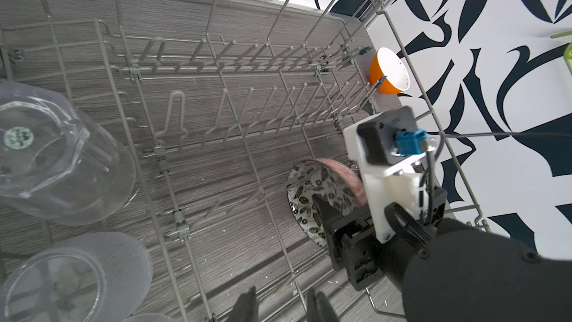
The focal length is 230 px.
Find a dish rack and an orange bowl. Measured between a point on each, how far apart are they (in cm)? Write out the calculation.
Dish rack: pixel (190, 92), depth ≈ 34.2 cm
Orange bowl: pixel (387, 66), depth ≈ 57.2 cm
Gap across the image ≈ 42.3 cm
Depth gap = 57.2 - 34.2 = 23.0 cm
Total distance = √(gap across the image² + depth gap²) = √(42.3² + 23.0²) = 48.1 cm
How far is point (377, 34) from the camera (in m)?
0.710
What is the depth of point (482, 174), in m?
0.591
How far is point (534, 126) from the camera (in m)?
0.502
